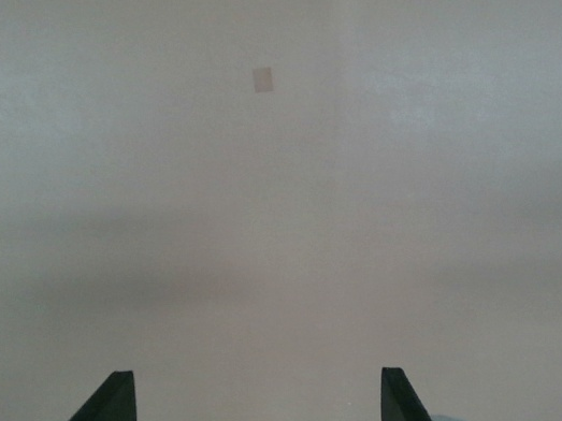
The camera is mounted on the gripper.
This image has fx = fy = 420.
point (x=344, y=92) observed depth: 53.4 cm.
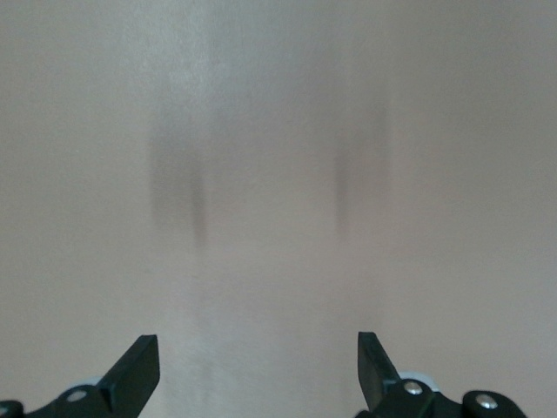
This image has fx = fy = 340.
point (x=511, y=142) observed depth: 24.3 cm.
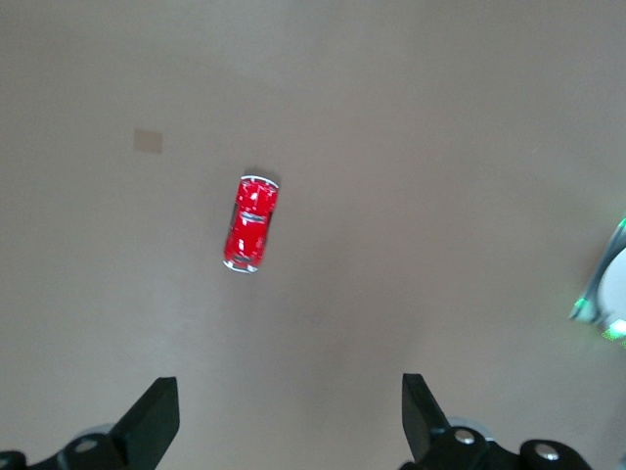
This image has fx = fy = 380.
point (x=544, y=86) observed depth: 45.9 cm.
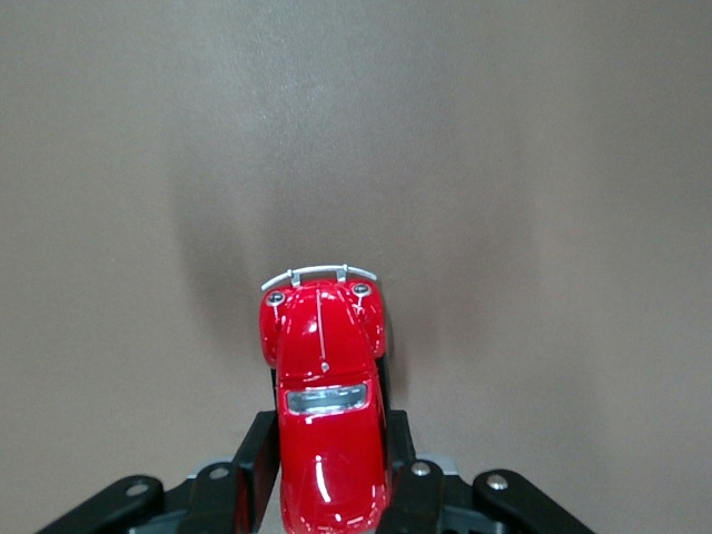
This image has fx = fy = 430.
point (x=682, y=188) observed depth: 16.6 cm.
